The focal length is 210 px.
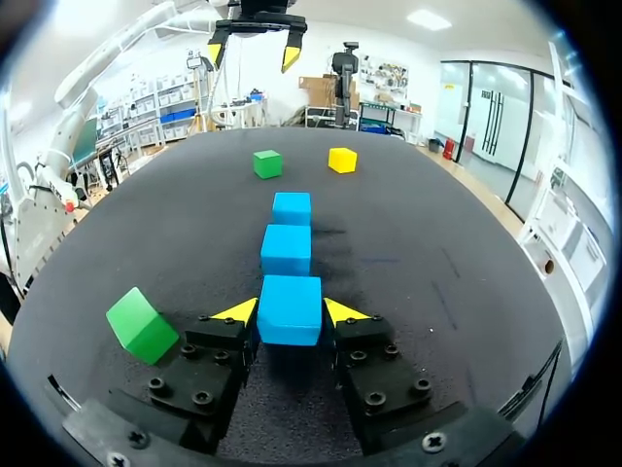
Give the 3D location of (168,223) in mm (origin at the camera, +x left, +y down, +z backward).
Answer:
(137, -3, -189)

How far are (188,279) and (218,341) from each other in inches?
3.59

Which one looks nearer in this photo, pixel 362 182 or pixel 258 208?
pixel 258 208

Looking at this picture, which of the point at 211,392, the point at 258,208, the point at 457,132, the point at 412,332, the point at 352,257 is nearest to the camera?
the point at 211,392

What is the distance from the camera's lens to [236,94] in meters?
3.527

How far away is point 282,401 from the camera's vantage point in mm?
76

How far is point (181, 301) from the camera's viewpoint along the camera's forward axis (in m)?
0.120

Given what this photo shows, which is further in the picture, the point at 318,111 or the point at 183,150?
the point at 318,111

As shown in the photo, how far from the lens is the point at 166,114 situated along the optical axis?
347.3 centimetres

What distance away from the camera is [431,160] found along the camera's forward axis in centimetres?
40.3

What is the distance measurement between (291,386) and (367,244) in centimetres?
12.9

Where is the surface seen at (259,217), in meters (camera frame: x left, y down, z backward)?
(0.037, -0.009, -0.200)

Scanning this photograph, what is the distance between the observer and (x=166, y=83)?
9.710 feet

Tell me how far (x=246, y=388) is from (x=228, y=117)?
2.914 meters

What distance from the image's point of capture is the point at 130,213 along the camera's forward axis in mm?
205

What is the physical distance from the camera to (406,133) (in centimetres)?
378.4

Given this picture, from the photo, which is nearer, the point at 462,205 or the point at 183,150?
the point at 462,205

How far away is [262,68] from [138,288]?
4531 millimetres

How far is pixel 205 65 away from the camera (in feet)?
9.288

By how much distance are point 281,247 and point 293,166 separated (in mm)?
208

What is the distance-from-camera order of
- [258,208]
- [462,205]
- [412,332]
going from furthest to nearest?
[462,205]
[258,208]
[412,332]

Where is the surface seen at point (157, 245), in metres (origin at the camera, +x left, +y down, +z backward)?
(0.132, 0.018, -0.162)

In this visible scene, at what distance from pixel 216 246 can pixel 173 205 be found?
0.349 ft
